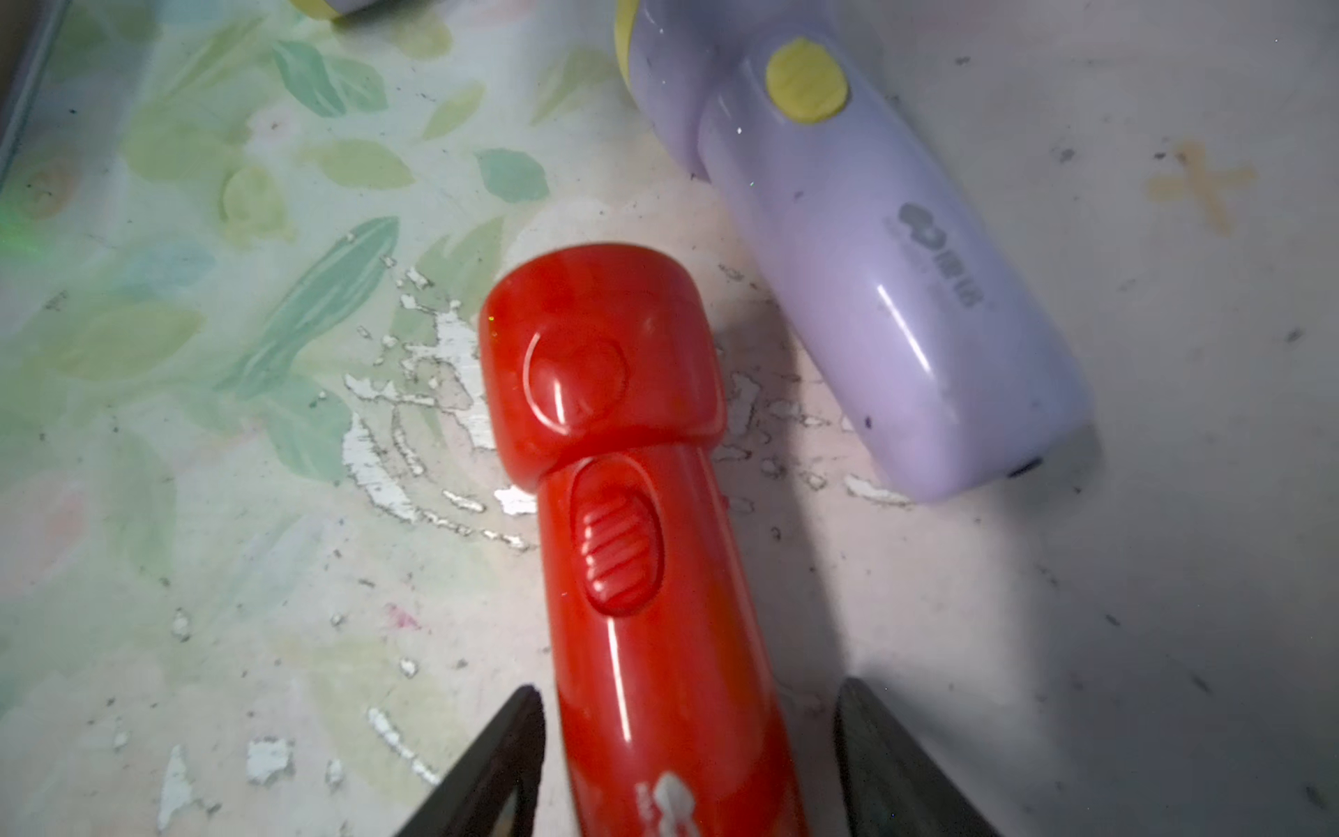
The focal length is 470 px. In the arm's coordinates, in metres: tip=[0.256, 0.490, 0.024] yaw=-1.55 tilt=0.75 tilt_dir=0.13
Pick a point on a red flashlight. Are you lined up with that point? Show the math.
Red flashlight: pixel (597, 353)
Where the gripper would land, going straight down: (678, 702)
Offset right in the image ≈ -0.011 m
Offset up in the image ≈ 0.056 m
Image right, in the arm's axes = (cos(yaw), sin(yaw)) = (cos(-1.55), sin(-1.55)) = (0.021, -1.000)
Image up, in the arm's axes = (-sin(yaw), cos(yaw)) = (1.000, 0.021)
Move = offset right · image right + offset up · image up = -0.011 · (0.021, -1.000) + 0.056 · (1.000, 0.021) = (0.056, 0.012) m
New position = tip + move = (0.256, 0.490) + (0.056, 0.012) = (0.312, 0.502) m
Distance to move = √(0.056² + 0.012²) = 0.057 m
Lined up (within 0.02 m)? 0.057 ≥ 0.02, so no
